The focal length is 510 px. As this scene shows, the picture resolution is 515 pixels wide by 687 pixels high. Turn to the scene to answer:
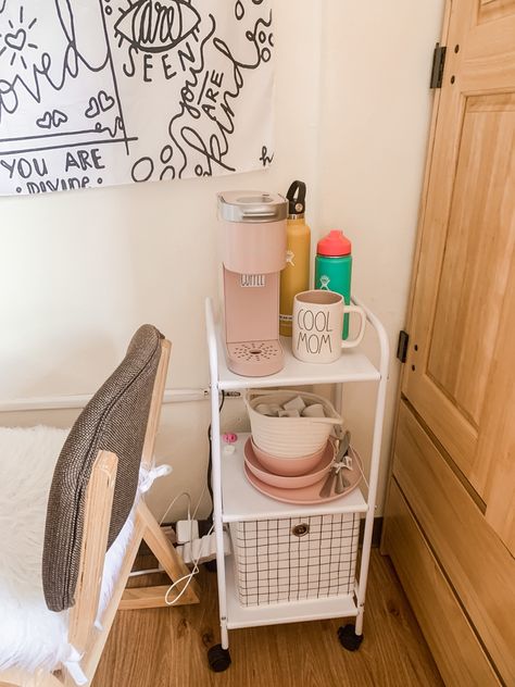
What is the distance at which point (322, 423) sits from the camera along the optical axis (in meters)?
1.13

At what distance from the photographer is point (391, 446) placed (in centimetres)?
157

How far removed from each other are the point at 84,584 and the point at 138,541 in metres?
0.42

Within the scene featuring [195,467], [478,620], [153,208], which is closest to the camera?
[478,620]

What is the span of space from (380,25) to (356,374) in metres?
0.78

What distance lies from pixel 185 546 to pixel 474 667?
2.68 feet

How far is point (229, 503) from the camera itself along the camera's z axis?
3.89 ft

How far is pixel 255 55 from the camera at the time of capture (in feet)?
3.70

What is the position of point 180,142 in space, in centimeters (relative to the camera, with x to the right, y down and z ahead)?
(-18, -46, 118)

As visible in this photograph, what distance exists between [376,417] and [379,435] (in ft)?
0.13

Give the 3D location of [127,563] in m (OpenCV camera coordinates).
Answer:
(-0.28, 0.47, 1.10)

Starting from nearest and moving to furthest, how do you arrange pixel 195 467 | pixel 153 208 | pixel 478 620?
pixel 478 620, pixel 153 208, pixel 195 467

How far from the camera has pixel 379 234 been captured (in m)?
1.32

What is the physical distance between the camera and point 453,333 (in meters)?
1.15

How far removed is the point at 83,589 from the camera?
2.60 feet

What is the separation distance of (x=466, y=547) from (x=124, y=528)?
0.74m

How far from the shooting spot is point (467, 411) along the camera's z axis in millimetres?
1112

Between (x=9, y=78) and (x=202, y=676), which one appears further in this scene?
(x=202, y=676)

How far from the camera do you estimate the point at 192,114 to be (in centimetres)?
116

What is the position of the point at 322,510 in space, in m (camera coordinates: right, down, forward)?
(0.15, 0.38, 1.17)

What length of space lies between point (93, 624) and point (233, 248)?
731 mm

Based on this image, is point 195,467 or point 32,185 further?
point 195,467
